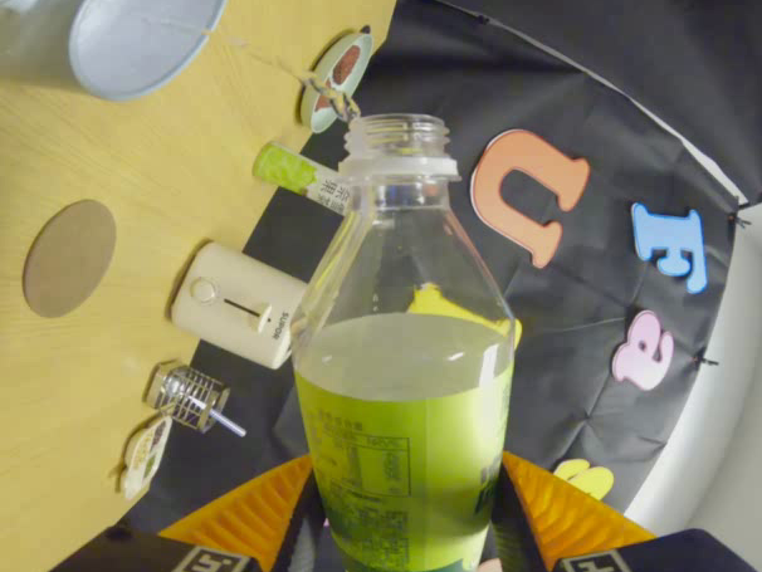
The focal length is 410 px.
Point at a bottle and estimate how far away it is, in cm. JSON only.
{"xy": [405, 322], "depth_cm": 9.2}
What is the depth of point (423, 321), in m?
0.09
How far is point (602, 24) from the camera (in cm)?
71.8
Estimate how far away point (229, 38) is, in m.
0.30
